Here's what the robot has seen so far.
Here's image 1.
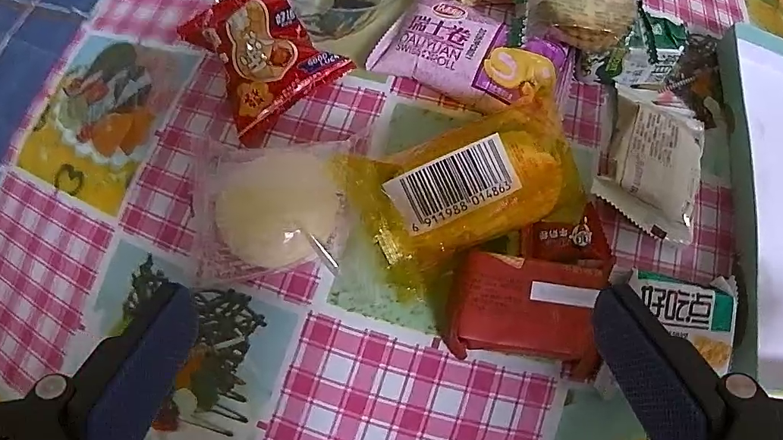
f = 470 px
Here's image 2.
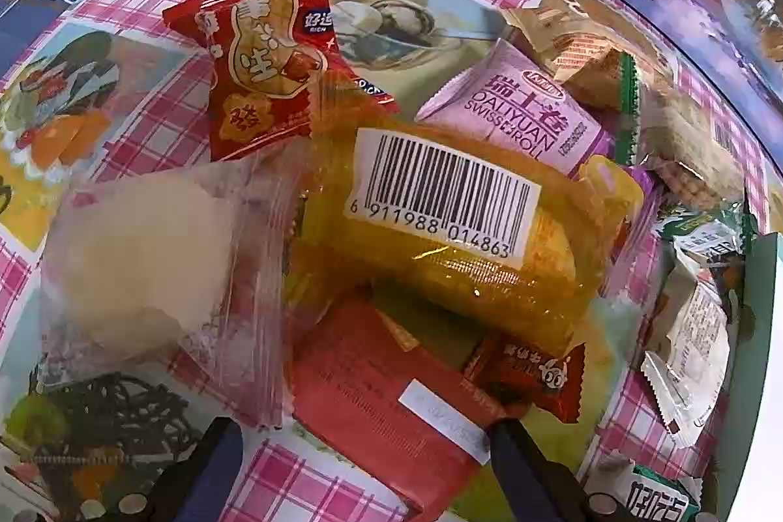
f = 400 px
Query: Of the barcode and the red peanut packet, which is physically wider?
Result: red peanut packet
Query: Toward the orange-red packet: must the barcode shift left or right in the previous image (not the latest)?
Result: left
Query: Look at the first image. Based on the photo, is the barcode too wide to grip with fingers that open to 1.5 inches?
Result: no
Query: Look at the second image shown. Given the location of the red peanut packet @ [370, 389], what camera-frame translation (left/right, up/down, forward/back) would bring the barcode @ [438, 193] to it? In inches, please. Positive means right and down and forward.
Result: (-0.6, 2.1, 1.4)
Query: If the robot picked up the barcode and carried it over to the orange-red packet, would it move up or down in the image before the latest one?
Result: up
